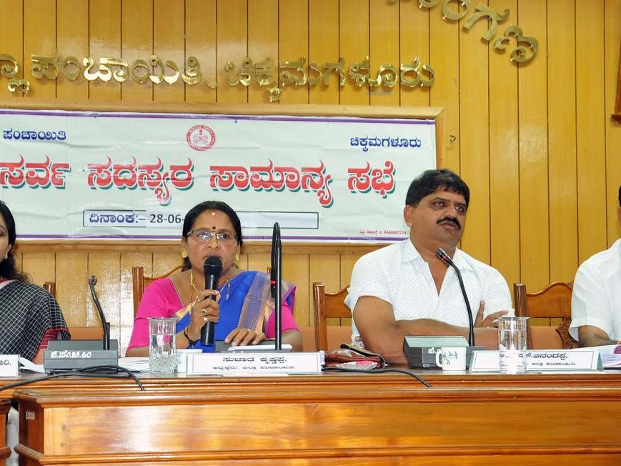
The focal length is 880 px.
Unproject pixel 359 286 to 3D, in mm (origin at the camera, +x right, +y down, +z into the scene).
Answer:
(162, 175, 2902)

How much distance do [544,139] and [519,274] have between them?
660 mm

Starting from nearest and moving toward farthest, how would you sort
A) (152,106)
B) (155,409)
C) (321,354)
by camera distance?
(155,409), (321,354), (152,106)

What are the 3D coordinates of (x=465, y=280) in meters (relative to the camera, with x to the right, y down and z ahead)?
(0.54, 0.16, 3.05)

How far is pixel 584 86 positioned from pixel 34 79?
8.44 ft

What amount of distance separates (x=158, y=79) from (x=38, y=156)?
63cm

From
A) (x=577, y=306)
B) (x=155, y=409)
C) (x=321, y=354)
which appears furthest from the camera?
(x=577, y=306)

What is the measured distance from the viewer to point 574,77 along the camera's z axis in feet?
13.9

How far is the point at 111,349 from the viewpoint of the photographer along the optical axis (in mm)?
1979

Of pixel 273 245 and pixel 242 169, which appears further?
pixel 242 169

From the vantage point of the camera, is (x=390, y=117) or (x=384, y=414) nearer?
(x=384, y=414)

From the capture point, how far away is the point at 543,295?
3.45 metres

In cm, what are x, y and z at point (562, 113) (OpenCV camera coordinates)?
(121, -58, 424)

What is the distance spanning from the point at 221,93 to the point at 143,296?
4.66 ft

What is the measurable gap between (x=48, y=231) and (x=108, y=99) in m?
0.64

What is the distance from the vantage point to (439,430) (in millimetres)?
1559

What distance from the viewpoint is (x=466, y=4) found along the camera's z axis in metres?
4.18

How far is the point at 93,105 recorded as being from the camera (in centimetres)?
391

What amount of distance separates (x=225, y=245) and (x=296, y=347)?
0.39 m

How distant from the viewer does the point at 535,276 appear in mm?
4191

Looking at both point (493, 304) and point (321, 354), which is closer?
point (321, 354)

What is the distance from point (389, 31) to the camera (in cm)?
415

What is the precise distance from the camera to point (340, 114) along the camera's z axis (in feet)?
13.3
